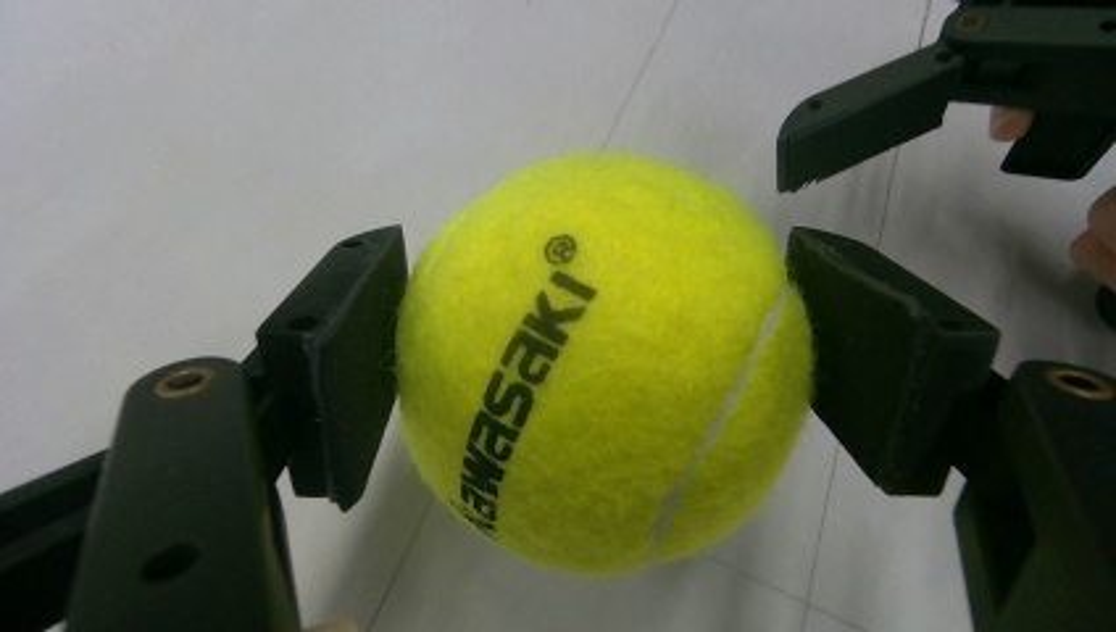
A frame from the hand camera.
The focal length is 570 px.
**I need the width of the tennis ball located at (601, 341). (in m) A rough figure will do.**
Approximately 0.05 m.

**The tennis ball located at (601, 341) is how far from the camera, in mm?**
61 mm or so.

